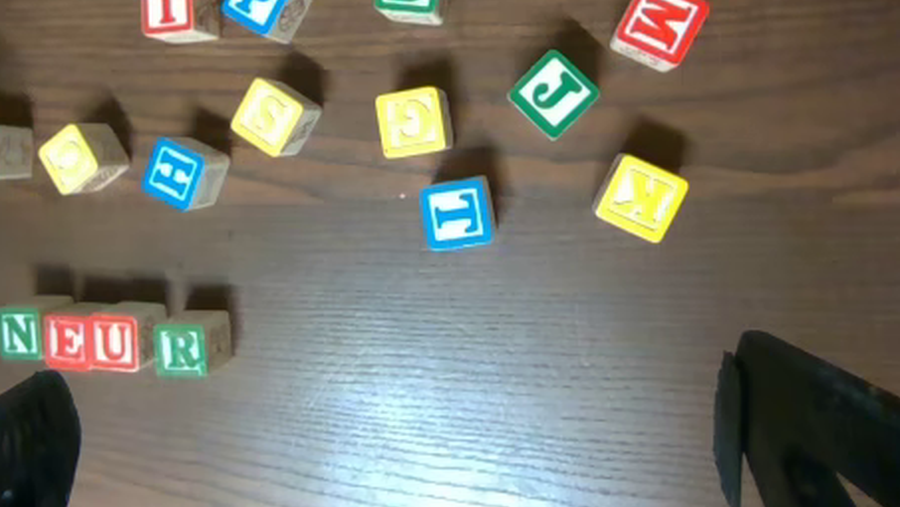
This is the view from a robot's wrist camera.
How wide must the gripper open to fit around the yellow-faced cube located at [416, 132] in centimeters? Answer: approx. 3.2 cm
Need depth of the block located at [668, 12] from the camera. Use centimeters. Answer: approx. 27.4 cm
